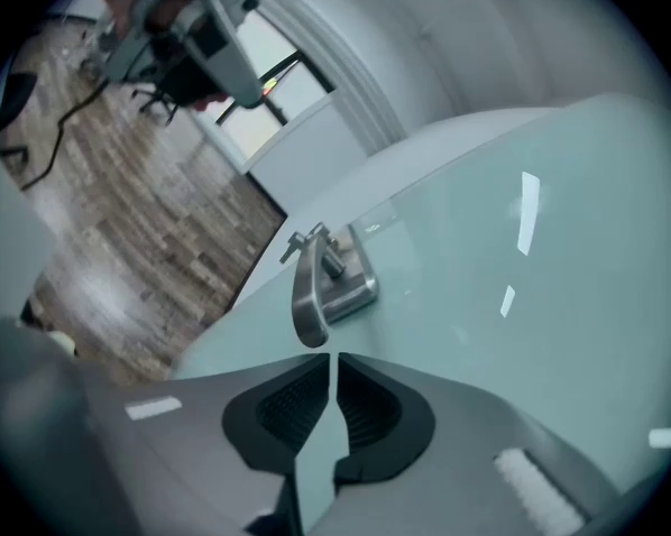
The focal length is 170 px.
nearest to cam (the surface at [212, 216]|the surface at [254, 164]) ... surface at [212, 216]
distance from camera to the surface at [258, 190] (feet) ... 6.6
range offset the surface at [259, 188] behind the surface at [232, 279] (feet) ... 2.9
est. distance the surface at [212, 216] to the surface at [258, 190] (feet) ... 3.3
the surface at [231, 137] z-depth (feet) ... 5.6
the surface at [263, 222] distance from viewpoint (feet) ... 6.0
